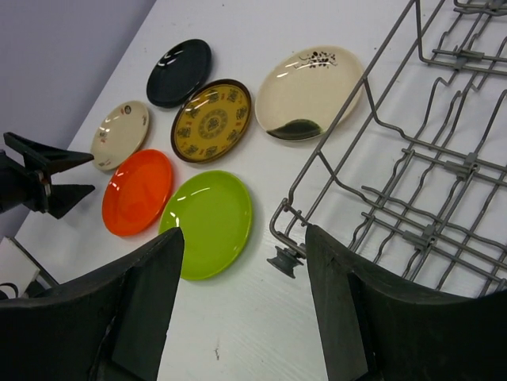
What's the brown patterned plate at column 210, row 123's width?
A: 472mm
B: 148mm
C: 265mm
B
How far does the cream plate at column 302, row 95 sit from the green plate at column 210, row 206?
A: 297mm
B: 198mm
B
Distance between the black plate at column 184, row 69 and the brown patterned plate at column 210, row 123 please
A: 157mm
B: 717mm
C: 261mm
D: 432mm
A
